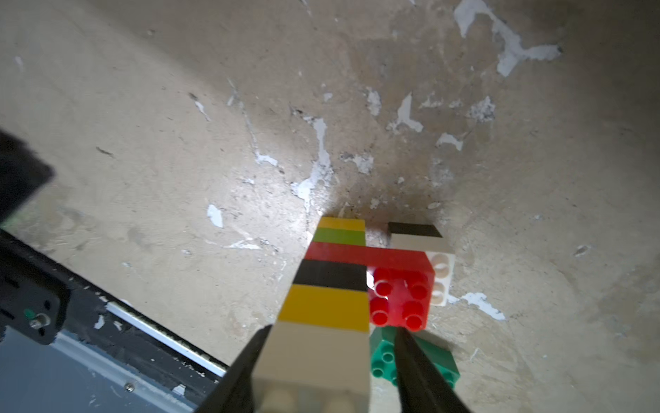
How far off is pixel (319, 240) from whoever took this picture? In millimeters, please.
133 millimeters.
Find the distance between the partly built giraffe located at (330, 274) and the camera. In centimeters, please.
10.5 centimeters.
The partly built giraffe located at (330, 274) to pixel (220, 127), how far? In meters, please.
0.122 meters.
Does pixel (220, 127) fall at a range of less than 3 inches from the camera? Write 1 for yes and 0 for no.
0
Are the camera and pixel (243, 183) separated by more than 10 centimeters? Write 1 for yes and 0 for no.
1
